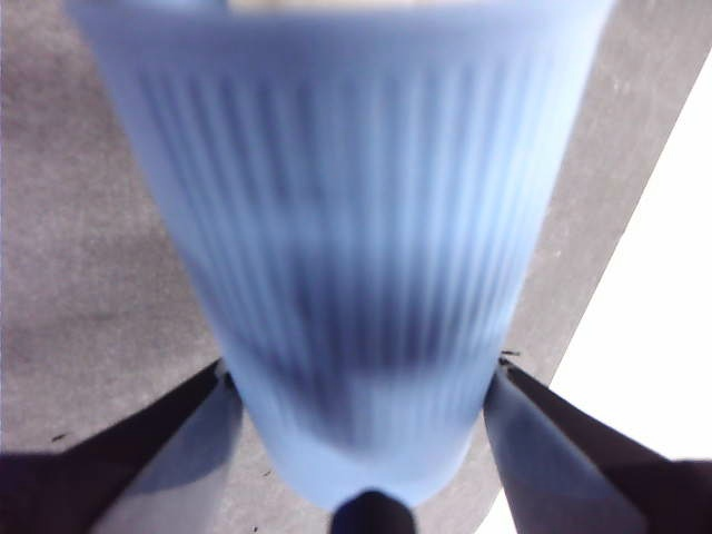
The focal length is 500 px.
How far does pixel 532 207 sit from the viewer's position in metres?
0.08

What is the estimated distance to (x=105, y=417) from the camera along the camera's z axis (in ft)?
0.69

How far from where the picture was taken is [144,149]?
67 millimetres

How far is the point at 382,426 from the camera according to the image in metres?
0.09

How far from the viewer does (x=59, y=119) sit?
148 millimetres

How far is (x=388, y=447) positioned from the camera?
9.9 centimetres

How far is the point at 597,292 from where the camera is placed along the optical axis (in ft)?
2.18

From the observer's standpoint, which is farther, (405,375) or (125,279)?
(125,279)

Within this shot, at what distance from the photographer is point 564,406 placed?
10.0 centimetres

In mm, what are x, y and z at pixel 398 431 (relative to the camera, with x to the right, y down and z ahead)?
(6, 32, 96)

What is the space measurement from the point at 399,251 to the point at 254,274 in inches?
0.82

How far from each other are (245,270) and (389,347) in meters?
0.03

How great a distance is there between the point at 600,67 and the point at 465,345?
0.39m

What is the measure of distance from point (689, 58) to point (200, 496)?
0.63 meters

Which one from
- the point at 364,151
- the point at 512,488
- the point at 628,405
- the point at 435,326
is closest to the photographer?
the point at 364,151

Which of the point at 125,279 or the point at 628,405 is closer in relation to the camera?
the point at 125,279

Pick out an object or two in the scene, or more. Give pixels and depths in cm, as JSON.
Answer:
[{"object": "cup", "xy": [346, 223], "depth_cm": 6.2}]

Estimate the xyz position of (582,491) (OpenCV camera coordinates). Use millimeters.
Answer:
(36, 38, 84)
